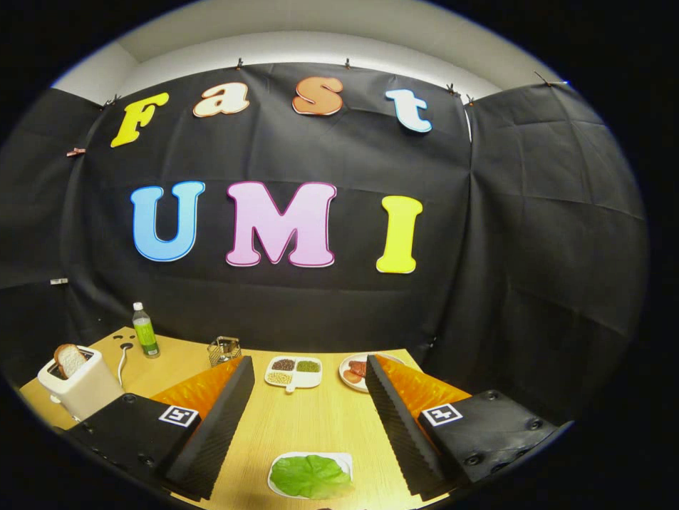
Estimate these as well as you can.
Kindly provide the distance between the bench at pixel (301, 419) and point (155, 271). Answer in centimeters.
They're about 74.6 cm apart.
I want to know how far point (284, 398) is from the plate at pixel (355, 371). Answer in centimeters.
Roughly 21.5 cm in a straight line.
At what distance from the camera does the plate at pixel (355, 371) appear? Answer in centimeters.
Close to 57.7 cm.
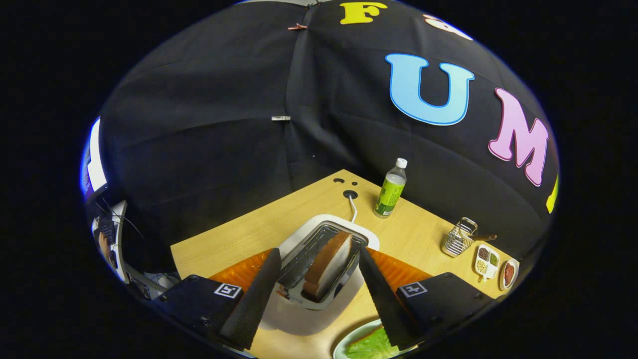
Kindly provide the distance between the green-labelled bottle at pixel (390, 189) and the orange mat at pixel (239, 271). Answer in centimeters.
They're about 43.3 cm apart.
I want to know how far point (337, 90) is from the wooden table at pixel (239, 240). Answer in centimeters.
Roughly 75.7 cm in a straight line.
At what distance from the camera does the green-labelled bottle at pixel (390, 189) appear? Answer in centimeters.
Close to 43.9 cm.
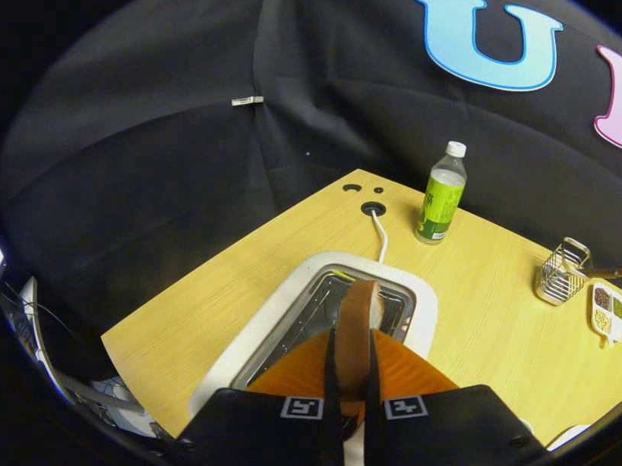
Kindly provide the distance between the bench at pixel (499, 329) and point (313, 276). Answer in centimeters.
They're about 31.6 cm apart.
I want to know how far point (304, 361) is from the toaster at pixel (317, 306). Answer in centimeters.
Roughly 7.5 cm in a straight line.
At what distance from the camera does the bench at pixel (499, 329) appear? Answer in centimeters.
Close to 26.9 cm.
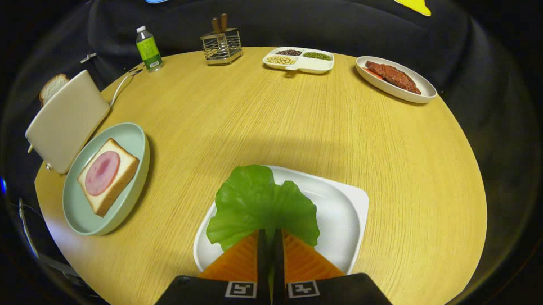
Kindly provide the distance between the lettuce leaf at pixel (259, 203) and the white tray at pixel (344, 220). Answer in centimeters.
They're about 8.4 cm apart.
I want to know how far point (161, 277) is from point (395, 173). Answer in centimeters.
Roughly 30.3 cm in a straight line.
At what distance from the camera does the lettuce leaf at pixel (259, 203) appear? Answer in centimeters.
Close to 15.6 cm.
